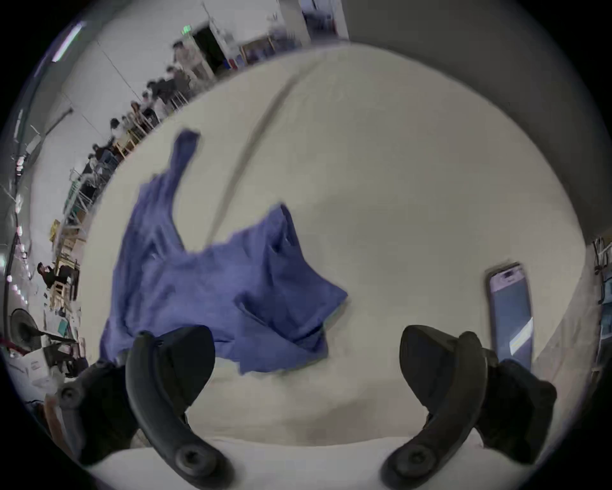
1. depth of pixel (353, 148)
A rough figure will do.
about 0.24 m
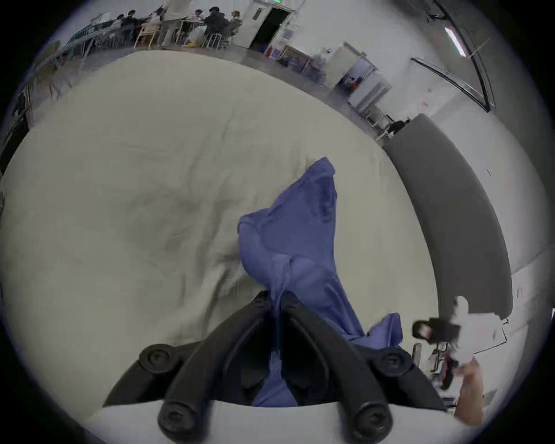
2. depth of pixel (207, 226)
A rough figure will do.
about 0.22 m
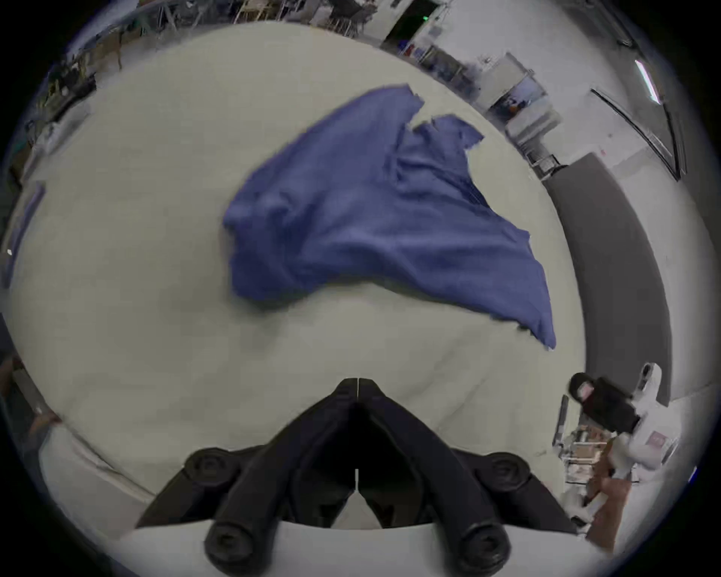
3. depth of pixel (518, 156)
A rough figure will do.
about 0.79 m
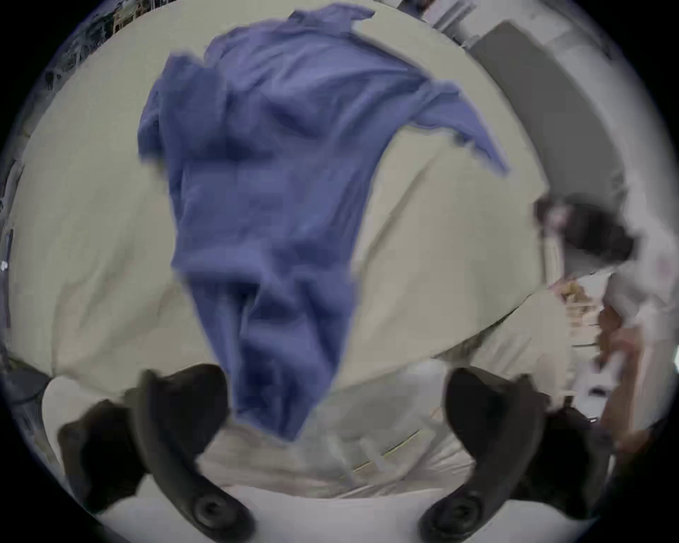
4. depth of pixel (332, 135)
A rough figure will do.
about 0.17 m
